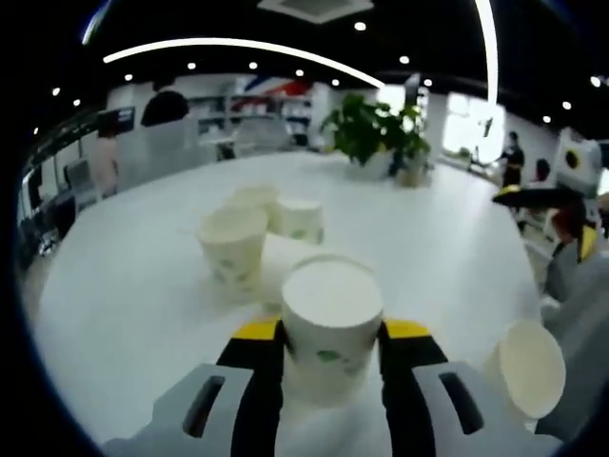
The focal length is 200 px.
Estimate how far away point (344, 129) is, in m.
0.604
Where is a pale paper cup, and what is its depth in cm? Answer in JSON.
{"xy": [261, 195], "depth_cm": 23.6}
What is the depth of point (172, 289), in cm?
19.0
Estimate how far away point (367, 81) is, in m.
4.482
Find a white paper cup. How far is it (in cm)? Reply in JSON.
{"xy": [299, 216], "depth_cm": 20.9}
